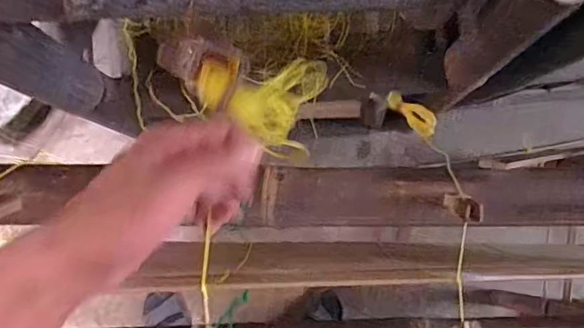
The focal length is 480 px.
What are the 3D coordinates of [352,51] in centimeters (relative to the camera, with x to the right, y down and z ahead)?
(10.1, -18.4, 79.2)

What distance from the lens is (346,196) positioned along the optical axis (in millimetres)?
422

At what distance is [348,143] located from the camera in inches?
46.56

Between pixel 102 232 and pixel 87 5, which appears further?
pixel 87 5

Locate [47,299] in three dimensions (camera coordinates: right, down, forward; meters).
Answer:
(-0.115, 0.065, 0.237)

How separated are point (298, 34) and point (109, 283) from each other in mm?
581

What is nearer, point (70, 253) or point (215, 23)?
point (70, 253)

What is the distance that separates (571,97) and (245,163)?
45.07 inches

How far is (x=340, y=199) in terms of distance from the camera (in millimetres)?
423

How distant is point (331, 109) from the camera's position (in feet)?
3.150

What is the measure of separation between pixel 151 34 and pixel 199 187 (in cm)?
57.8

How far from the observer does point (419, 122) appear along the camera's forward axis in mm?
520

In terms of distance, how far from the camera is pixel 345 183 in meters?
0.420

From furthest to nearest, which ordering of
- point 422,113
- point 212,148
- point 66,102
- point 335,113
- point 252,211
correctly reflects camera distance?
1. point 335,113
2. point 66,102
3. point 422,113
4. point 252,211
5. point 212,148

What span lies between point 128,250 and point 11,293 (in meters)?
0.051

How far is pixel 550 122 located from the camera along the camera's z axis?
120.8 cm

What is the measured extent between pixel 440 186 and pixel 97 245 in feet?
0.904

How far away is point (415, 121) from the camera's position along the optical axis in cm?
52.5

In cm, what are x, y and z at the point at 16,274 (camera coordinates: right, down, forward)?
(-11.9, 4.9, 22.0)

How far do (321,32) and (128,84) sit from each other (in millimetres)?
301

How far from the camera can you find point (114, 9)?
0.440 metres

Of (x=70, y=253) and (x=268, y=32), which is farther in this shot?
(x=268, y=32)

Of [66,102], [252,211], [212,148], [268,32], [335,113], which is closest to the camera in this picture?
[212,148]
